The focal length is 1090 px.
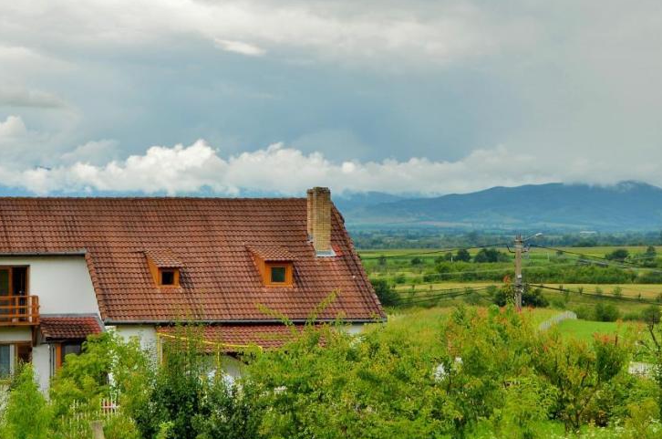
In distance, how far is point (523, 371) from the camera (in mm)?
25815

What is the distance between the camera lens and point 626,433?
2123 centimetres

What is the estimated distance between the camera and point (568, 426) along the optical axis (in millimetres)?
28574

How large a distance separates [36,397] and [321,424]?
6291 mm

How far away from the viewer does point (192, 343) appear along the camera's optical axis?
84.3 ft

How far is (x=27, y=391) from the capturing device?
23.0 metres

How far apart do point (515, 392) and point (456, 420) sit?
114 inches

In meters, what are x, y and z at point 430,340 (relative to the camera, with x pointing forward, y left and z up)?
(24.52, -2.27, -2.76)

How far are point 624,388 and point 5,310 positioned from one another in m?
23.8

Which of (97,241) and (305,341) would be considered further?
(97,241)

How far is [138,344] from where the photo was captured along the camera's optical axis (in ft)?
91.4

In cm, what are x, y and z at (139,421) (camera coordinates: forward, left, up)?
(2463, 433, -458)

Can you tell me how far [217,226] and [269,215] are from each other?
2.33 metres

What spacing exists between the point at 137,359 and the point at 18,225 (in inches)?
675

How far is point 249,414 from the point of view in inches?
946

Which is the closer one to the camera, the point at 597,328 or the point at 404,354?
the point at 404,354

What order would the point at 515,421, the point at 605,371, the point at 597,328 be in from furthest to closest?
the point at 597,328
the point at 605,371
the point at 515,421

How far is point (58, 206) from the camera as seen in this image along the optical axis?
1715 inches

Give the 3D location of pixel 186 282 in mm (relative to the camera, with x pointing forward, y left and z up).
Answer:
(40927, 5428, -2374)

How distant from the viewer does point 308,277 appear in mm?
42022

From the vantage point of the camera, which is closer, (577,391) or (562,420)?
(577,391)

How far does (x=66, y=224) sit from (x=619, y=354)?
2382 centimetres

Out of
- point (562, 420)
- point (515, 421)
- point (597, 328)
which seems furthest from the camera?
point (597, 328)
